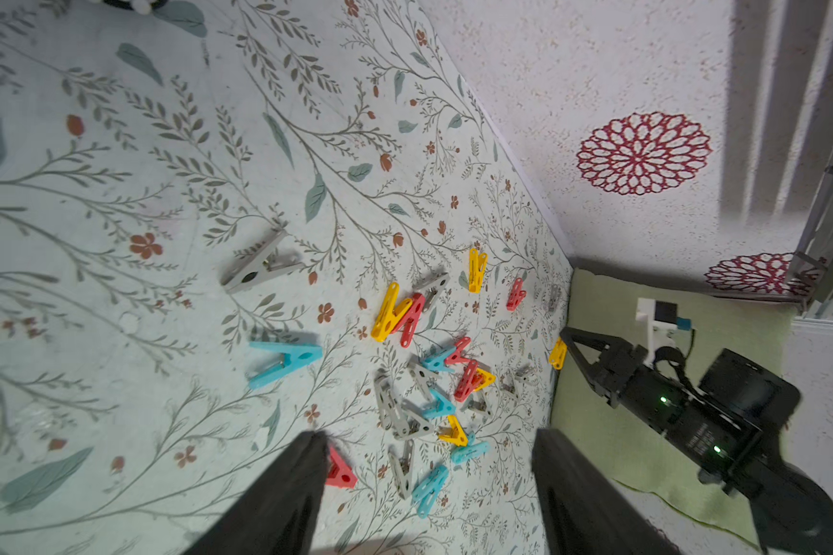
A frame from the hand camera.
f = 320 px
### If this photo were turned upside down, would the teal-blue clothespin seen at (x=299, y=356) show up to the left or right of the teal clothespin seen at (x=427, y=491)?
Right.

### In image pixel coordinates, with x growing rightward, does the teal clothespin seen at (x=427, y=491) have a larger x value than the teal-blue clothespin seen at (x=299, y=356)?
Yes.

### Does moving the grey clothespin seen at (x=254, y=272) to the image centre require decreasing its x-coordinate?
No.

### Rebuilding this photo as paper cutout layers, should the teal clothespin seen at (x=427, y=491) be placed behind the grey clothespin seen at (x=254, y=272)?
Yes.

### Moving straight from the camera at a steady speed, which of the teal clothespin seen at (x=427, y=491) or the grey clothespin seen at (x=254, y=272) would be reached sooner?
The grey clothespin.

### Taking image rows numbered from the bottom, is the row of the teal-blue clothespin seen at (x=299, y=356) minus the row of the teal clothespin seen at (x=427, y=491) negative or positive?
Positive.

